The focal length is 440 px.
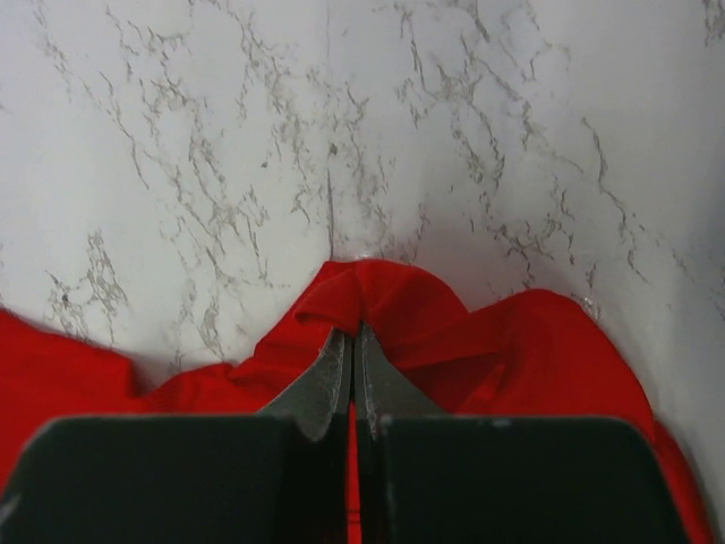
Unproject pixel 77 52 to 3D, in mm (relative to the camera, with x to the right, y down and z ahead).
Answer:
(-161, -125, 249)

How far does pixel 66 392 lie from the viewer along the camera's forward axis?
27.6 cm

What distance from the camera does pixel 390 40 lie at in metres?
0.19

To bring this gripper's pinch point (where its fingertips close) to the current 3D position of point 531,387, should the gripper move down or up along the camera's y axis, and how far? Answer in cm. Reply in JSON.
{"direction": "down", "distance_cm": 2.7}

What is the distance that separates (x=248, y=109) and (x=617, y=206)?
174mm

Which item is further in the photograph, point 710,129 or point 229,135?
point 229,135

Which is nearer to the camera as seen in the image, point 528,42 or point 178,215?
point 528,42

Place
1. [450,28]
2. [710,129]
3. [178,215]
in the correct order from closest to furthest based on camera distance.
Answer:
[710,129]
[450,28]
[178,215]

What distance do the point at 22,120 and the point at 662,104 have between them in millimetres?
341

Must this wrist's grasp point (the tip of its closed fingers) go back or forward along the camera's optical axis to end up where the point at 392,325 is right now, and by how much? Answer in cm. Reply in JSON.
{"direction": "forward", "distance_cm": 3.9}

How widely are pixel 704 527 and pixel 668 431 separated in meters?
0.04

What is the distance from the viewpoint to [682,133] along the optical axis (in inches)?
6.49

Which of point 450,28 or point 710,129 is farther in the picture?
point 450,28

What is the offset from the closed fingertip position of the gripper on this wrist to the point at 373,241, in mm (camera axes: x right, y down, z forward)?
(8, -35, 61)

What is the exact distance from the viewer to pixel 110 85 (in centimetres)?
24.5

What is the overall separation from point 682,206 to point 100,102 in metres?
0.29

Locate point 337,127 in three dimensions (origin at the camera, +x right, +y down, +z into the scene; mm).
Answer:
(-11, -68, 207)

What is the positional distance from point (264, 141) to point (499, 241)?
0.404 ft

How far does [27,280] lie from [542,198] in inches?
12.44

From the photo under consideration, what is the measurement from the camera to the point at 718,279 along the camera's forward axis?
0.550 ft

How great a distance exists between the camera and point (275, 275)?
0.752 feet

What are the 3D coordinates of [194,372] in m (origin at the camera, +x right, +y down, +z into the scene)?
(-0.092, 0.055, 0.245)

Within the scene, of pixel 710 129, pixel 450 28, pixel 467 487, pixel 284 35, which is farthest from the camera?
pixel 284 35

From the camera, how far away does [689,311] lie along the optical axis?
172 millimetres

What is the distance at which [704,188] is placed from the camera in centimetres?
16.5

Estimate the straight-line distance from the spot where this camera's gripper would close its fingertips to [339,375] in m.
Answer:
0.05

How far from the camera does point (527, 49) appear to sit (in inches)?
6.97
